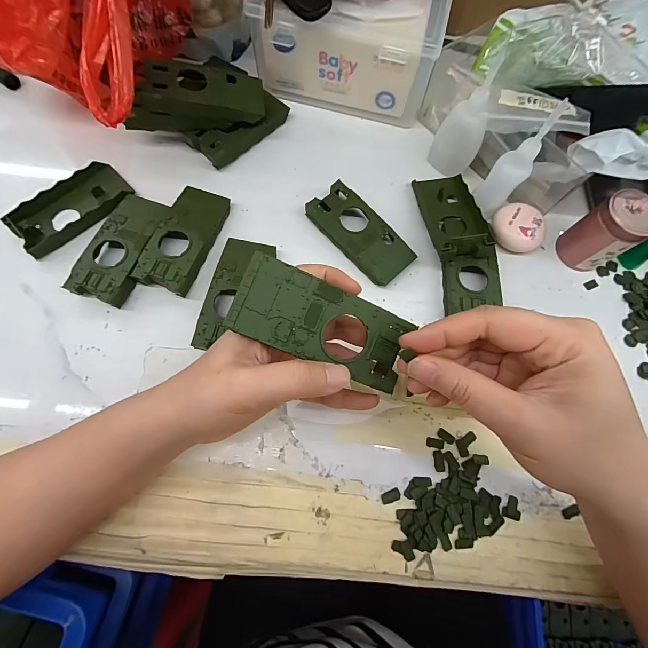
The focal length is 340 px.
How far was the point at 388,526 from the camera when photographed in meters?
0.257

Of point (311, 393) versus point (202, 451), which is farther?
point (202, 451)

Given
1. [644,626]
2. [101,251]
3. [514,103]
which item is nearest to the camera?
[644,626]

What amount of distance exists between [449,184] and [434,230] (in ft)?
0.182

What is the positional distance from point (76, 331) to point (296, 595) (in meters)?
0.469

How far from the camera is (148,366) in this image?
285 millimetres

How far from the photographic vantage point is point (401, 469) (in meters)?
0.270

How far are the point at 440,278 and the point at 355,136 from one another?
184mm

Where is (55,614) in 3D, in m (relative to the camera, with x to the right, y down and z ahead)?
(-0.198, 0.214, 0.252)

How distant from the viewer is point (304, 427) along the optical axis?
0.900 ft

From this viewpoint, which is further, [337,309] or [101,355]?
[101,355]

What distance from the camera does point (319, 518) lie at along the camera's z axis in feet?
0.838

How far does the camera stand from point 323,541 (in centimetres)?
25.1

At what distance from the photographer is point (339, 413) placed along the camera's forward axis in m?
0.276

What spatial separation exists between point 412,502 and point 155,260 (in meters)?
0.287

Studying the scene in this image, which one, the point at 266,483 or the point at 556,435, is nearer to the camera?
the point at 556,435

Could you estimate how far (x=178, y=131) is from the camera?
1.085 ft

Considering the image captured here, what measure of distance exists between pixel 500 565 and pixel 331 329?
0.215 m

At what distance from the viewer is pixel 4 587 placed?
0.679 feet

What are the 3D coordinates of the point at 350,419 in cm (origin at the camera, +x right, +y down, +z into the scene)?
(2.1, 7.7, 27.6)

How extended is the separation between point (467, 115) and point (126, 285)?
0.332 m

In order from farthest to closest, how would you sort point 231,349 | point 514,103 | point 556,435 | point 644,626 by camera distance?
point 514,103, point 644,626, point 231,349, point 556,435

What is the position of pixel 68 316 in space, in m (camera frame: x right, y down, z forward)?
(-0.218, -0.006, 0.293)
